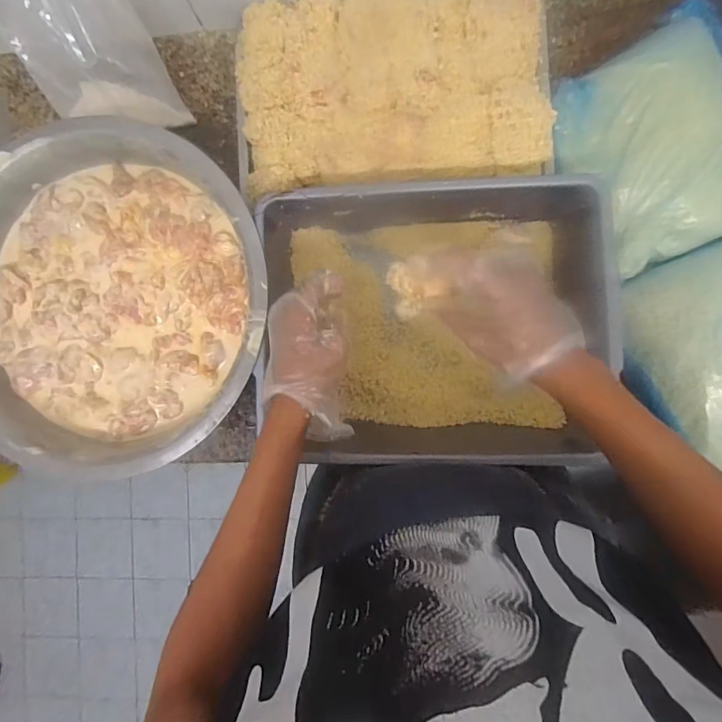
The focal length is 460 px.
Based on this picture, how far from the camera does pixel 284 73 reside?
523 mm

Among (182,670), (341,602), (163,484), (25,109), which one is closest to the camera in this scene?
(341,602)

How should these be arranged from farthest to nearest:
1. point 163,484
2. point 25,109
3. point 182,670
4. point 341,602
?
point 163,484 → point 25,109 → point 182,670 → point 341,602

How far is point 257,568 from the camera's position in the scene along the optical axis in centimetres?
40.7

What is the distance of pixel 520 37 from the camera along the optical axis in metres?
0.534

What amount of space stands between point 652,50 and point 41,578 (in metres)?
2.024

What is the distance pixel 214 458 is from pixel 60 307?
28.4 centimetres

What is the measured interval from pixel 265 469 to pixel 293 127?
0.405m

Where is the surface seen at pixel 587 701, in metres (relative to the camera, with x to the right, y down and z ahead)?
(0.103, 0.154, 0.229)

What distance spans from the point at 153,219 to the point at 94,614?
62.96 inches

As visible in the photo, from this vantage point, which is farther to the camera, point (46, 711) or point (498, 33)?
point (46, 711)

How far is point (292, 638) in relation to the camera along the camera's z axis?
0.318m

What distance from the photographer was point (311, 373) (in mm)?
418

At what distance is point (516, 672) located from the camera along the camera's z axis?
23.8cm

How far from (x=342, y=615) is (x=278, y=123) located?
1.716ft

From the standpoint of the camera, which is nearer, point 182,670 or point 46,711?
point 182,670

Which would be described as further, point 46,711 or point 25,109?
point 46,711

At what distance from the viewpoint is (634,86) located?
1.697ft

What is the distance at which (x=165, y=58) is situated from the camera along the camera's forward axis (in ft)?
1.994

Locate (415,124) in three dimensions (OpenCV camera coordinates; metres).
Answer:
(0.065, -0.285, 0.529)

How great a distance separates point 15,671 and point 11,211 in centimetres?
179.0

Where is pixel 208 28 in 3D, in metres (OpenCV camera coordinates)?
(-0.215, -0.470, 0.595)

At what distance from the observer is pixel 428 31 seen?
52.0 cm
